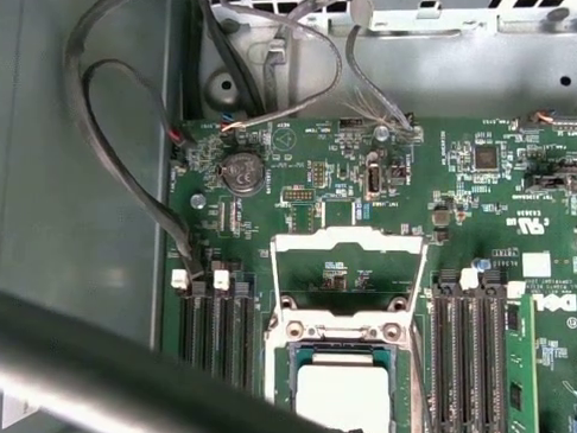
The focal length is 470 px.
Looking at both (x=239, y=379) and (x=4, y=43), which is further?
(x=239, y=379)

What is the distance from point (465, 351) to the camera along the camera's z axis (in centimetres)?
21.8

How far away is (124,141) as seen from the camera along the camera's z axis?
7.82 inches

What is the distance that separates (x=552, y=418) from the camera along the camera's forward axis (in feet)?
0.708

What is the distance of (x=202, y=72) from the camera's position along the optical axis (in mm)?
271

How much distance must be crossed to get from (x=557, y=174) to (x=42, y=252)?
219mm

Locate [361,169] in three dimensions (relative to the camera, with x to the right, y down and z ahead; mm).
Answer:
(37, -24, 239)

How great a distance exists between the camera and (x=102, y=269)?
179 mm

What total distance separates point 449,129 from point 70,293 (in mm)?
188

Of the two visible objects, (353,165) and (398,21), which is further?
(353,165)

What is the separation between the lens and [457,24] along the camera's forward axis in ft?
0.557

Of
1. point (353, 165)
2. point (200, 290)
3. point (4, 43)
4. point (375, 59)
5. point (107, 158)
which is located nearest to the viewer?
point (4, 43)

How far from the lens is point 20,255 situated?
0.423 feet

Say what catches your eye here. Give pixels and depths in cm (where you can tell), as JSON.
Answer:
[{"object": "green motherboard", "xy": [501, 186], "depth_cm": 23.2}, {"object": "cpu cover", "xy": [349, 243]}]

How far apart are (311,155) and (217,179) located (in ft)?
0.164

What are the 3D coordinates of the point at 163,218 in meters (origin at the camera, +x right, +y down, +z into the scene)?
(-0.049, 0.001, 0.183)

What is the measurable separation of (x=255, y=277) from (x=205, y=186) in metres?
0.053

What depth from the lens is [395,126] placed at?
0.224m
